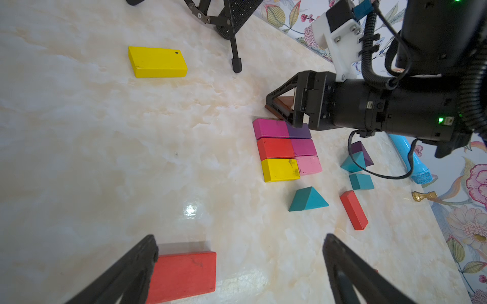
The left/right gap between the gripper fingers and the magenta brick seen at (270, 128) measures 5 centimetres to the right.
In the end effector's frame, the red brick seen at (184, 274)'s up/down displacement from the approach line is 7 centimetres down.
The forward offset of the magenta brick seen at (270, 128) from the gripper's fingertips along the approach axis is 19 centimetres.
Measured left/right from the fingertips, the red brick seen at (184, 274) sits 5 centimetres to the left.
